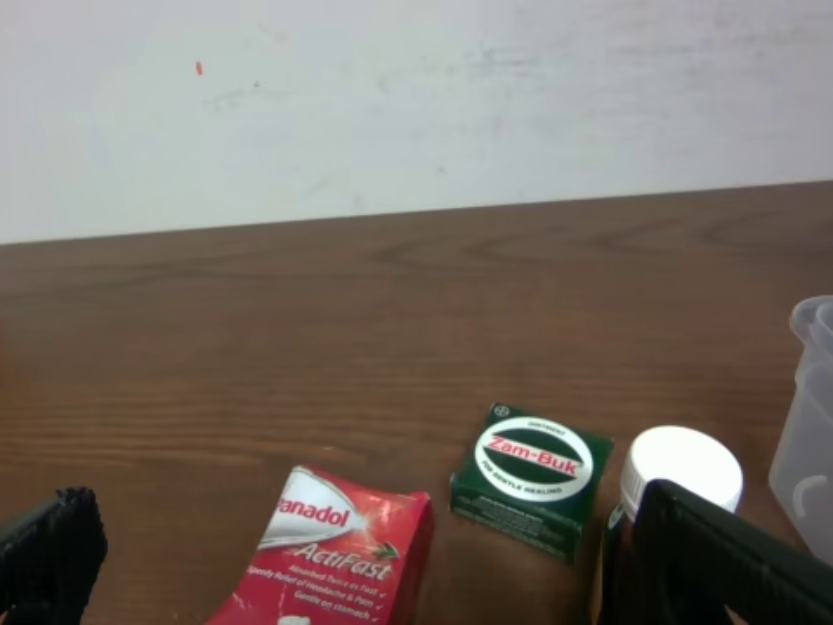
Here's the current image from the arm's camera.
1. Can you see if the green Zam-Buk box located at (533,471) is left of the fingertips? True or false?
false
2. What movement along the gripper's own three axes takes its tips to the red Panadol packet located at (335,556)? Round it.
left 1 cm / down 12 cm / forward 9 cm
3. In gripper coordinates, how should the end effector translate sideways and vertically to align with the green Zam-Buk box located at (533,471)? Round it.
right 9 cm / down 11 cm
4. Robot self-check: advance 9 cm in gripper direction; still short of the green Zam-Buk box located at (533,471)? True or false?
true
